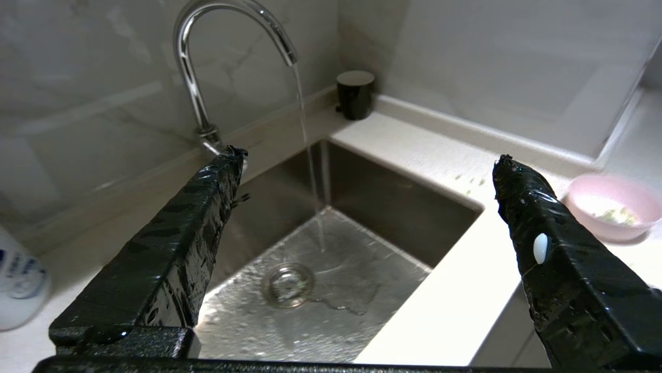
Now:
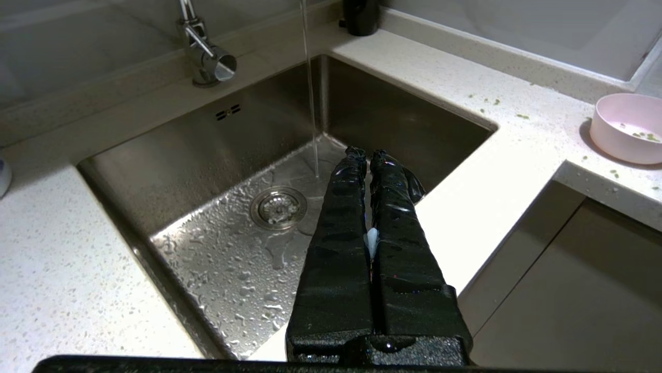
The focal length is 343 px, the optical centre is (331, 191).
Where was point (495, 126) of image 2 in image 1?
[481, 207]
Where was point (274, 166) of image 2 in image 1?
[282, 242]
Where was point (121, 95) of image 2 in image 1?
[145, 194]
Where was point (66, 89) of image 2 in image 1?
[98, 195]
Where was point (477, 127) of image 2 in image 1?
[464, 208]
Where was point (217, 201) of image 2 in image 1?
[231, 280]
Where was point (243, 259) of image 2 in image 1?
[256, 339]
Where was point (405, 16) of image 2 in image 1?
[395, 102]
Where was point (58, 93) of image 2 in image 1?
[92, 199]
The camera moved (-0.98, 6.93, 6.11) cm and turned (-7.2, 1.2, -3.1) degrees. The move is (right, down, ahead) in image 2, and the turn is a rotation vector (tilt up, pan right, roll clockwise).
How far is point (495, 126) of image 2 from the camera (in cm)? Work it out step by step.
Same point in image 1: (481, 207)
Lens distortion: small
Corrected for the turn = (481, 207) rotated by (7.2, -1.2, 3.1) degrees = (473, 172)
Parallax in y = 172 − 126 = 46 px
Pixels from centre = 172 − 191 = -19 px
Depth = (focal length × move down − pixels from centre × move ahead) / parallax = (343 × 6.93 − (-19) × 6.11) / 46 = (2376.99 − (-116.09)) / 46 = 2493.08 / 46 = 54.2 cm
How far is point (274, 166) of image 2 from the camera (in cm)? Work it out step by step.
Same point in image 1: (282, 242)
Lens distortion: small
Corrected for the turn = (282, 242) rotated by (7.2, -1.2, 3.1) degrees = (274, 196)
Parallax in y = 196 − 166 = 30 px
Pixels from centre = 196 − 191 = 5 px
Depth = (focal length × move down − pixels from centre × move ahead) / parallax = (343 × 6.93 − 5 × 6.11) / 30 = (2376.99 − 30.55) / 30 = 2346.44 / 30 = 78.2 cm
